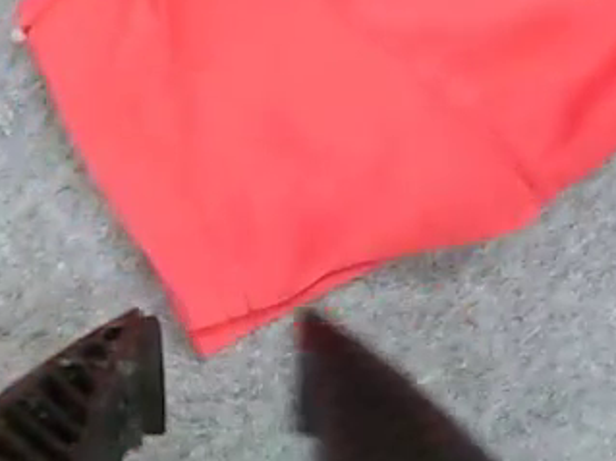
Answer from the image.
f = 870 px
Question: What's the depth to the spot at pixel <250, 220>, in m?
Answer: 0.241 metres

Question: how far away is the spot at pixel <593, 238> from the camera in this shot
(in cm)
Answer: 27.9 centimetres

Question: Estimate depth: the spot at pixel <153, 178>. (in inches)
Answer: 9.1 inches

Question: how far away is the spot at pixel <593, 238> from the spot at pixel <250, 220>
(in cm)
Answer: 10.9 centimetres

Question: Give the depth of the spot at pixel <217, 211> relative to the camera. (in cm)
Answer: 23.8 centimetres

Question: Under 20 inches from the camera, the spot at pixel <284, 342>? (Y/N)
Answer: Y

